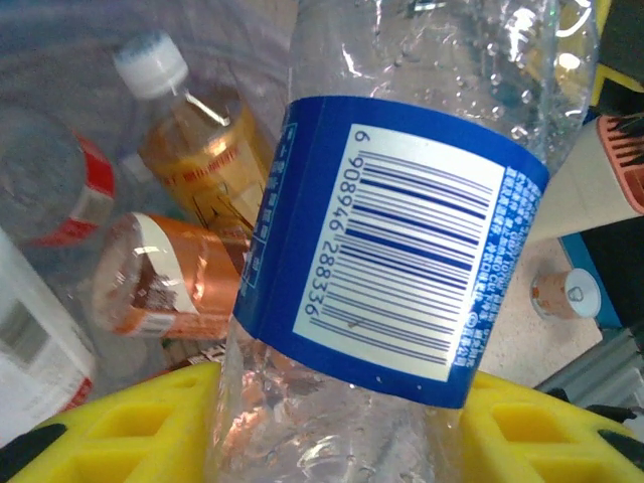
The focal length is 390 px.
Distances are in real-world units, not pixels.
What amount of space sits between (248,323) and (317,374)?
1.5 centimetres

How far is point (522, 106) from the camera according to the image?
0.064 metres

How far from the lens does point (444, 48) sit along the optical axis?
64 millimetres

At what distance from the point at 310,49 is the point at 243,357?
56mm

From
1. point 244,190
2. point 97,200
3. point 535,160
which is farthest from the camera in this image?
point 244,190

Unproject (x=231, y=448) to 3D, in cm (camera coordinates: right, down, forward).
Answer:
(-1.4, 3.3, 6.2)

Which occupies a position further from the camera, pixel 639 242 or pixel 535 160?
pixel 639 242

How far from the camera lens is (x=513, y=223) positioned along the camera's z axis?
2.45 inches

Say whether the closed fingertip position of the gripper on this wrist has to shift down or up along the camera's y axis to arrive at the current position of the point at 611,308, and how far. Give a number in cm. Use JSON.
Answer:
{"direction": "down", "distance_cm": 8.6}

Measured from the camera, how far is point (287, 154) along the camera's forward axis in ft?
0.215

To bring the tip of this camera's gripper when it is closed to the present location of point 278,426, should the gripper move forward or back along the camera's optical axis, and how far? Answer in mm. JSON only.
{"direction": "back", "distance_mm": 32}

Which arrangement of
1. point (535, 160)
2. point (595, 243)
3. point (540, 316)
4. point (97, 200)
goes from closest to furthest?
1. point (535, 160)
2. point (97, 200)
3. point (540, 316)
4. point (595, 243)

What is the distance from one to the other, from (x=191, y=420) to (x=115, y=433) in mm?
15

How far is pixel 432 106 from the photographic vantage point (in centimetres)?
6.1

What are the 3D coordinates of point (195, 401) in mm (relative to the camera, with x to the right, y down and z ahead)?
(-23, 29, 71)

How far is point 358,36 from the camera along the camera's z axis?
6.6 cm

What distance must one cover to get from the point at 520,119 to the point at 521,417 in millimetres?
52

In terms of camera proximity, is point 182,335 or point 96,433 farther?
point 182,335

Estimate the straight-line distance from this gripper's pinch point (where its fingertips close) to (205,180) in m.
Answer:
0.153

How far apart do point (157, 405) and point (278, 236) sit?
3.8 centimetres

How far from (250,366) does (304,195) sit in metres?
0.030

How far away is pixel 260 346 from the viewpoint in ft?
0.210

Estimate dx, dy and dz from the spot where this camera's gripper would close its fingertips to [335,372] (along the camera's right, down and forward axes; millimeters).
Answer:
(1, -15, -35)

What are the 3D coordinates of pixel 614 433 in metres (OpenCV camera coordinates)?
(0.046, 0.030, 0.061)

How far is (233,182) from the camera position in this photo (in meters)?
0.220

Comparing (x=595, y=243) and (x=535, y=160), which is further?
(x=595, y=243)

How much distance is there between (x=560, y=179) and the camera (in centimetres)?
51.7
